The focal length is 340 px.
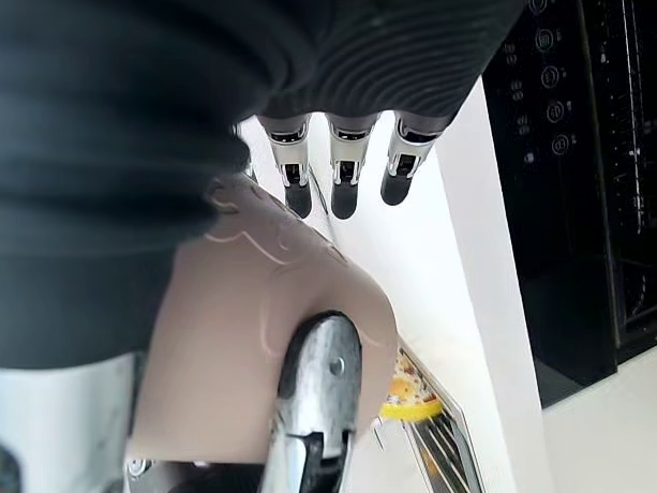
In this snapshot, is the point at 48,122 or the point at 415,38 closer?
the point at 48,122

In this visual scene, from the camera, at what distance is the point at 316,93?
79 millimetres

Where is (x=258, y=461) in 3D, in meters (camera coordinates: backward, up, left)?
(-0.098, -0.064, 0.021)

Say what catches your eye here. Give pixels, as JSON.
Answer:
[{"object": "cup", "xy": [228, 341]}]

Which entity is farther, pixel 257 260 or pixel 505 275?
pixel 505 275

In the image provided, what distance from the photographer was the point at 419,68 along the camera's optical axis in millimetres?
75

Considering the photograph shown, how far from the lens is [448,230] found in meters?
0.260

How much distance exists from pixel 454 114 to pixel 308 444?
0.328ft

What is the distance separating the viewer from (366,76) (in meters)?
0.075

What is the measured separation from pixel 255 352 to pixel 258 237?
31 millimetres

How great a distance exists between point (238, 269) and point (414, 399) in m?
0.491

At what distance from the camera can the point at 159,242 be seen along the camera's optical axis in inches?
2.04

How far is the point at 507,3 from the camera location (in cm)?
6.4

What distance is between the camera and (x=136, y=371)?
0.058 m

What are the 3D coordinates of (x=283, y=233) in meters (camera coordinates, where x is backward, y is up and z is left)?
(-0.100, 0.004, 0.013)

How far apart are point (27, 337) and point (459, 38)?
3.48 inches

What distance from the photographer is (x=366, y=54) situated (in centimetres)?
6.9

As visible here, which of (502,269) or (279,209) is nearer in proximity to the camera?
(279,209)
